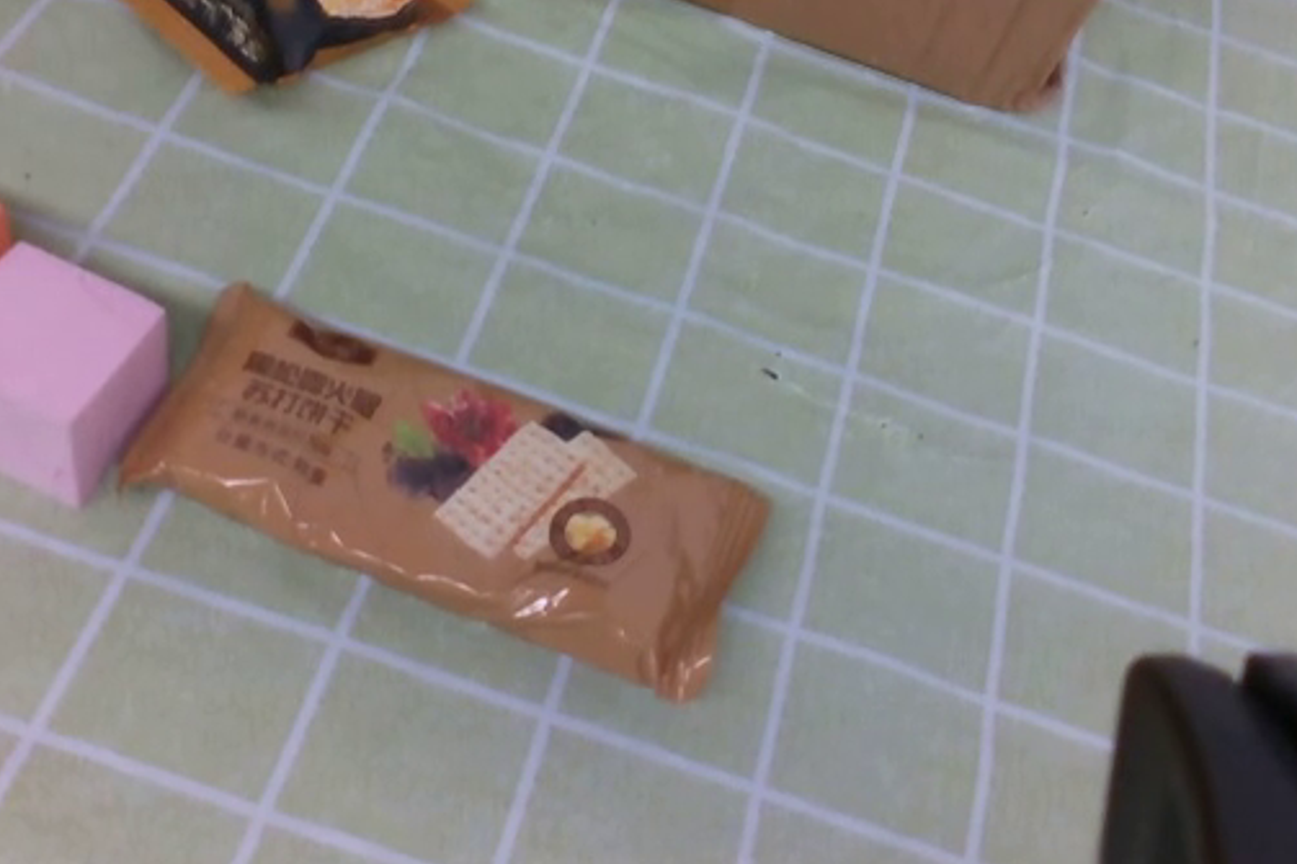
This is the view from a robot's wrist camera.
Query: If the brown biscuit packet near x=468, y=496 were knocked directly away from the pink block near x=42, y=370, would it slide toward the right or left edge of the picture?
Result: right
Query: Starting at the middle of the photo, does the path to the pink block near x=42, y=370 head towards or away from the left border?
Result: towards
